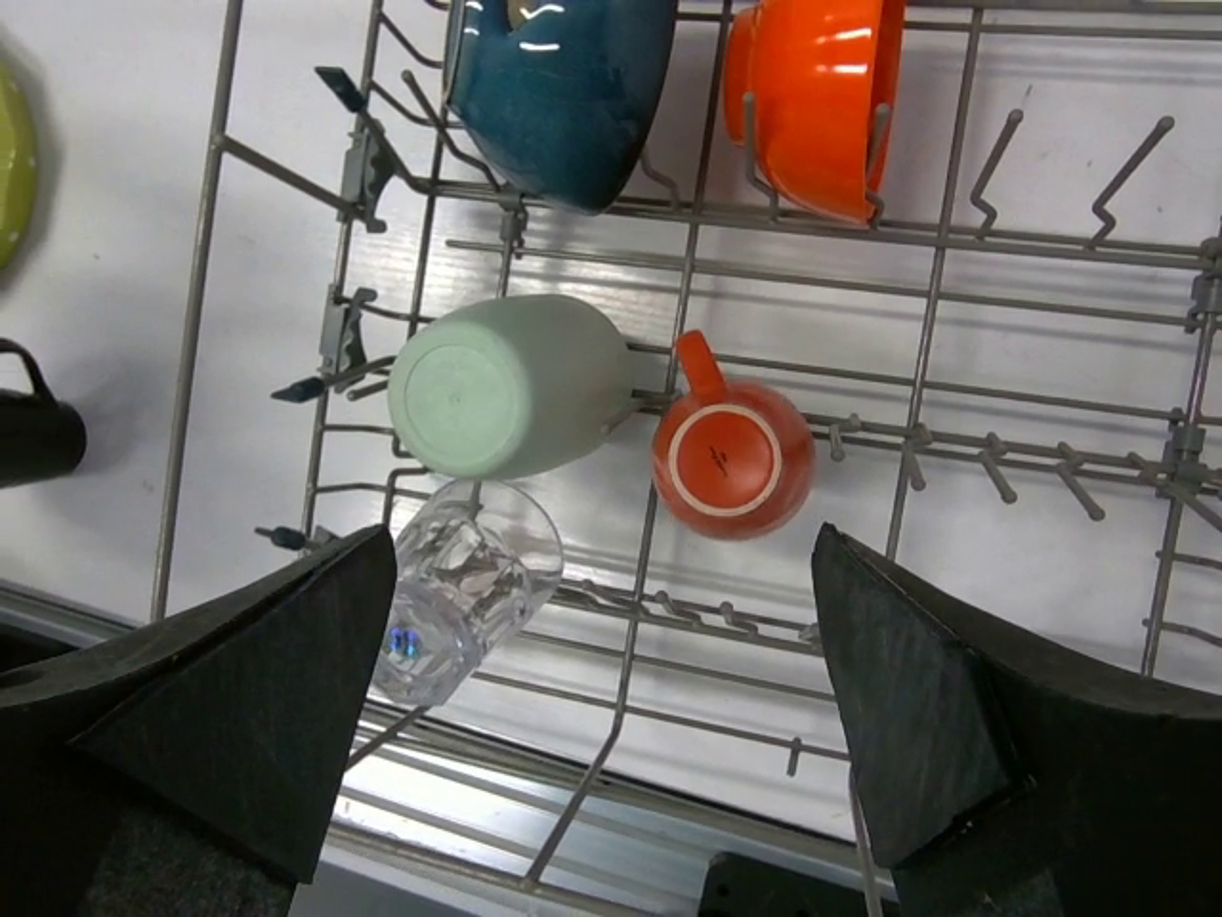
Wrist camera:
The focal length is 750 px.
Check whether the small orange cup at (732,444) measures more than 80 mm from side to side.
no

Along the viewing direction, how far away is the yellow-green plate? Use a full sentence.
The yellow-green plate sits 455 mm from the camera.

Estimate how far the small orange cup at (732,444) lies from the yellow-green plate at (23,186) in the physical scene. Use a full sentence.
distance from the yellow-green plate at (23,186) to the small orange cup at (732,444) is roughly 481 mm

